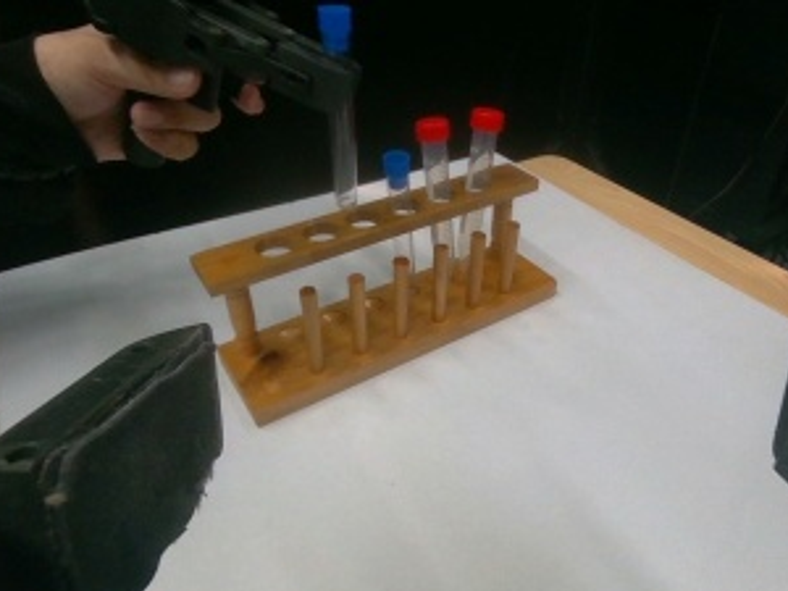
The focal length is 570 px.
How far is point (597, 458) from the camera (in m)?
0.320
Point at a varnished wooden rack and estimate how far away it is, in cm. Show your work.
Pixel: (292, 361)
Edges: (236, 336), (515, 252)
Apparent size = sqrt((515 - 236)**2 + (336 - 252)**2) = 291 px
True size ~ 19.5 cm
Depth = focal length * true size / apparent size = 570 * 19.5 / 291 = 38.2 cm
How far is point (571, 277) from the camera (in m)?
0.464
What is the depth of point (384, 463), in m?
0.316
